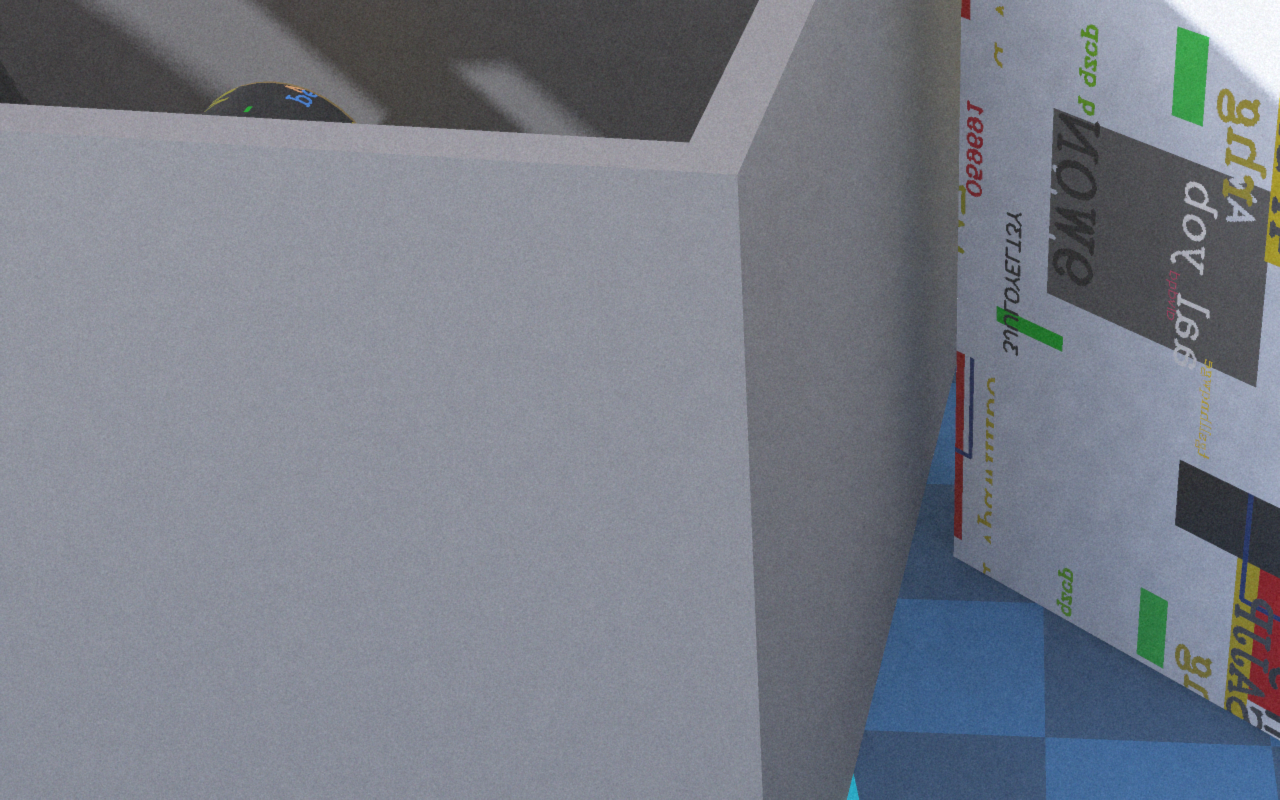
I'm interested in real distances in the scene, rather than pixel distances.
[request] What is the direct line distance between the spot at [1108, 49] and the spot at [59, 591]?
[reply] around 20.4 centimeters
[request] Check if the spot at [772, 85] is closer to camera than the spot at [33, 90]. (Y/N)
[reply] Y
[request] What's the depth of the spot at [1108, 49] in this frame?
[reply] around 43.4 centimeters
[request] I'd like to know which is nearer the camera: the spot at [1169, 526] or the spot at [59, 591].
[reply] the spot at [59, 591]
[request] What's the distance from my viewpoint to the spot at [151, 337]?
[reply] around 35.2 centimeters
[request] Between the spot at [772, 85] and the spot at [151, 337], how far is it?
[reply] around 9.6 centimeters
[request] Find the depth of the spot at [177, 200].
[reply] around 33.8 centimeters
